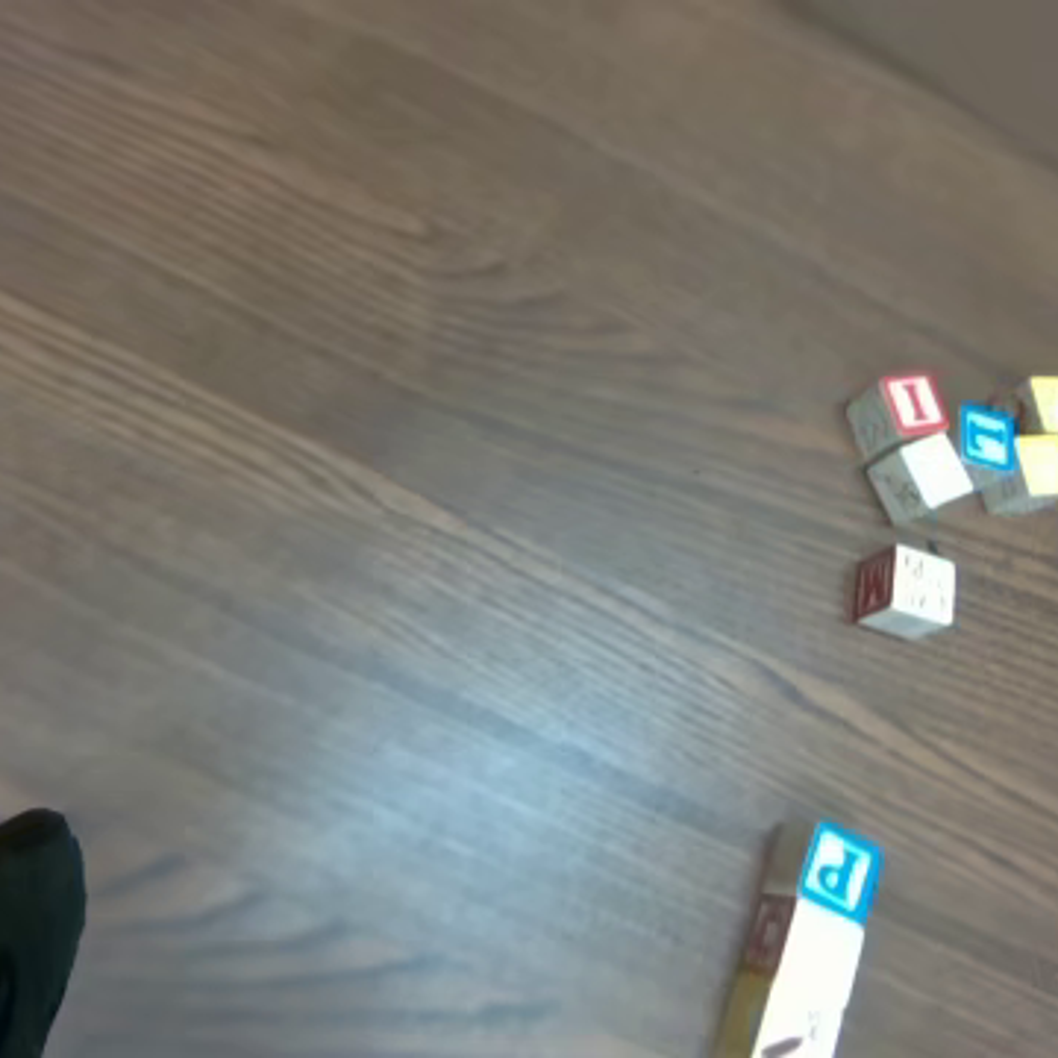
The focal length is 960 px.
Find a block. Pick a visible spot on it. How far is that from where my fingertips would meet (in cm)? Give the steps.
Where the fingertips would meet: pixel (554, 869), depth ≈ 9.5 cm
Block: pixel (800, 959), depth ≈ 35.1 cm
Forward = object depth - fingertip depth = 35.1 - 9.5 = 25.6 cm
Right of the fingertips ≈ 8.8 cm
Down from the fingertips ≈ 12.4 cm
Total distance = √(forward² + right² + down²) = √(25.6² + 8.8² + 12.4²) = 29.8 cm
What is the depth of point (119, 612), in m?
0.35
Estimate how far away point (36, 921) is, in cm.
8.6
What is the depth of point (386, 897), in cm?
34.5
